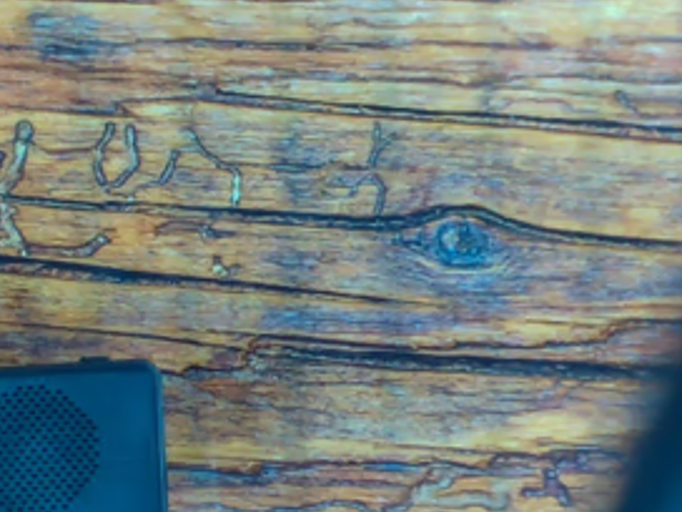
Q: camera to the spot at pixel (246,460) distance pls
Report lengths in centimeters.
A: Maybe 44 cm.
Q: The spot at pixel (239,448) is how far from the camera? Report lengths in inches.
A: Approximately 18 in.
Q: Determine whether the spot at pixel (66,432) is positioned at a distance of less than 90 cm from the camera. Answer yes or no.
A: yes
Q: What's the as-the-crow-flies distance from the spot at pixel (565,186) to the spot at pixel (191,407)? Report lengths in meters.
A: Just about 0.17 m.
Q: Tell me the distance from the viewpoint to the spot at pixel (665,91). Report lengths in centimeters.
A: The camera is 47 cm from the spot at pixel (665,91).
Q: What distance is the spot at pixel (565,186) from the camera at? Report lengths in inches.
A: I'd say 18 in.
